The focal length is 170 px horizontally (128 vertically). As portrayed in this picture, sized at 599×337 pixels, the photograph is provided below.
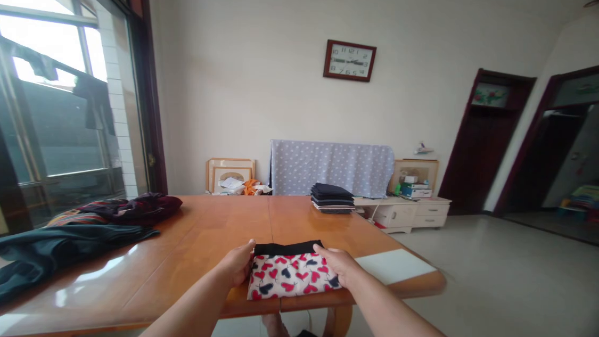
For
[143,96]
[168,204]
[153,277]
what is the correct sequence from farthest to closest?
[143,96] → [168,204] → [153,277]

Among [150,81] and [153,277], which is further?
[150,81]

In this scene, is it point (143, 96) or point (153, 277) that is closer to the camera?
point (153, 277)

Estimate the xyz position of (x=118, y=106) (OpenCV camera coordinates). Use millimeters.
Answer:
(-1409, -642, 1239)

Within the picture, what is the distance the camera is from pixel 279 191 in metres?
1.72

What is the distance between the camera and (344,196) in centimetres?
85.1

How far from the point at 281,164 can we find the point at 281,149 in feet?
0.62

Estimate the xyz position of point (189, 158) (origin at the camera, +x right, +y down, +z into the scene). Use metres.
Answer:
(-1.147, -0.139, 1.675)

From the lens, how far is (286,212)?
830mm

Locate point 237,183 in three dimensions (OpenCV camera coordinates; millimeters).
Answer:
(-635, 210, 1677)

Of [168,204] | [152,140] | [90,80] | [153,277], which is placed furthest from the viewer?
[90,80]

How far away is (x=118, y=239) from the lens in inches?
18.59

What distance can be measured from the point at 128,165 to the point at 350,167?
2.10 meters

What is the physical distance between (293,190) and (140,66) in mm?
1723

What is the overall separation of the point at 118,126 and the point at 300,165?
158.5 centimetres

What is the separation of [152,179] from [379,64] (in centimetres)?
263.9

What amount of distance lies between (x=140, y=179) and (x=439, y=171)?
11.539 ft

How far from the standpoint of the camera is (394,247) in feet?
1.92

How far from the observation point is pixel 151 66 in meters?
1.22

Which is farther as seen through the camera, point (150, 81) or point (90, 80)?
point (90, 80)

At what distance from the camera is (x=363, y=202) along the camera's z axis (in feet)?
5.97

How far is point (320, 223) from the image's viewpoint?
29.12 inches

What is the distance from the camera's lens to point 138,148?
129.7cm
